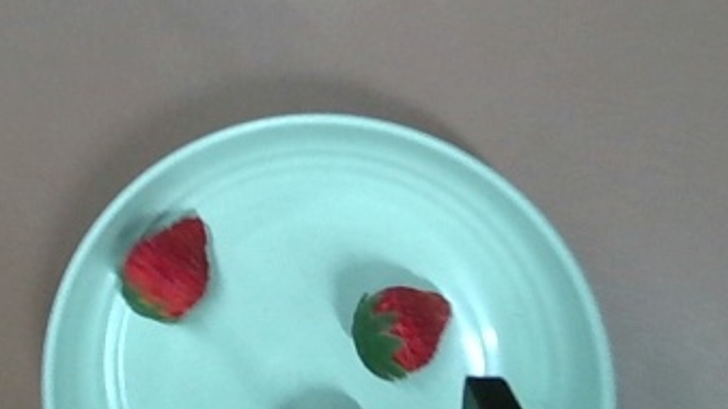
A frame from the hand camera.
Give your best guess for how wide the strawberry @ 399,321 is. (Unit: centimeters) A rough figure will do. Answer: Roughly 3 centimeters
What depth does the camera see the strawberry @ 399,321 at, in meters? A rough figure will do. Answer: Roughly 0.28 meters
